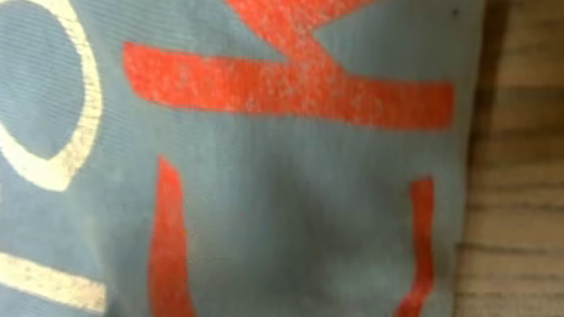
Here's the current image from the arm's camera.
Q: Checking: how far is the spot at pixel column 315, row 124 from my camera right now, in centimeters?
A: about 9.0 centimeters
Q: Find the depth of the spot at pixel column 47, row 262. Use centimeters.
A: about 11.4 centimeters
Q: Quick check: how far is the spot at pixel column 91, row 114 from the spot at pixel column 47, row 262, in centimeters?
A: about 3.1 centimeters
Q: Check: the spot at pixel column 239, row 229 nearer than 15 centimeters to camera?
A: yes
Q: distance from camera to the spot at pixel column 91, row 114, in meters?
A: about 0.102 meters
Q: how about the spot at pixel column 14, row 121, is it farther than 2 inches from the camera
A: yes
